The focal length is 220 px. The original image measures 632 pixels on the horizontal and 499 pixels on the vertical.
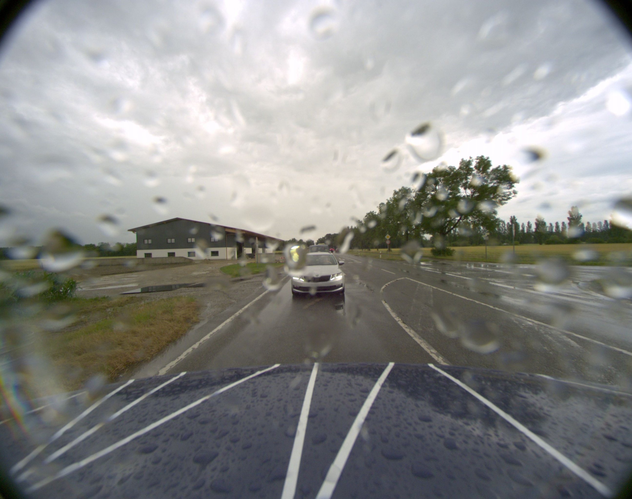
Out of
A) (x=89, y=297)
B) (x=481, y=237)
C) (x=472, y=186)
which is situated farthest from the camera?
(x=472, y=186)

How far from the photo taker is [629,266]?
16.4m

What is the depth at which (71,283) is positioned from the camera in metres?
9.53

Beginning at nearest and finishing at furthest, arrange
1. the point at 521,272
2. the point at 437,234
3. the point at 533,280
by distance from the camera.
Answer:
the point at 533,280, the point at 521,272, the point at 437,234

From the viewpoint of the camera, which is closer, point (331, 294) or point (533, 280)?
point (331, 294)

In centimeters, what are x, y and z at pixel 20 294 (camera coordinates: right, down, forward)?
(-1036, 150, 774)

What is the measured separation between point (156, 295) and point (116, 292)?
3.73m

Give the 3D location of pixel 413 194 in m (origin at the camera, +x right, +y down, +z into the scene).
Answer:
(14.25, -8.51, 32.81)

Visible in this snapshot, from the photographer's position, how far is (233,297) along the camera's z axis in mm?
8357

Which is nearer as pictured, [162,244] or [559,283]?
[559,283]

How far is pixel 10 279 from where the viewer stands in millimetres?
8827

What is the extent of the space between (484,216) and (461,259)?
5.44m

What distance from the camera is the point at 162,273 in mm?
25308

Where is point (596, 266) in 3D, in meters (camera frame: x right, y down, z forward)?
(21.51, 1.09, 17.09)

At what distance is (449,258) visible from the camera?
2773 centimetres

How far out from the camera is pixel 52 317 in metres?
7.48

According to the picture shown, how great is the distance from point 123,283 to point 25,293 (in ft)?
36.1

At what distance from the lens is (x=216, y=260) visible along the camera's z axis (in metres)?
48.5

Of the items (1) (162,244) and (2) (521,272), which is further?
(1) (162,244)

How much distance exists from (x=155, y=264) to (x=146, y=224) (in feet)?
72.7

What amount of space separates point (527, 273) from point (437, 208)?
15.6 metres

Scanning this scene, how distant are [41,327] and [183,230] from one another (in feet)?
178

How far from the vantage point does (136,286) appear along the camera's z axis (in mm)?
15780
